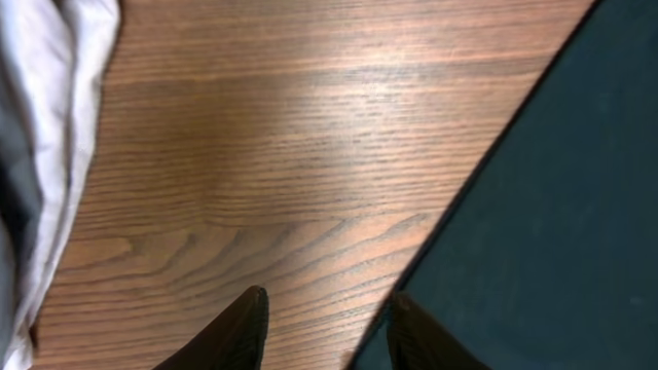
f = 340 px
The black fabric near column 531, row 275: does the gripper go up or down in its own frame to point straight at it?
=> down
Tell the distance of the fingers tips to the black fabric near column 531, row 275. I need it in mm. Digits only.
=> 199
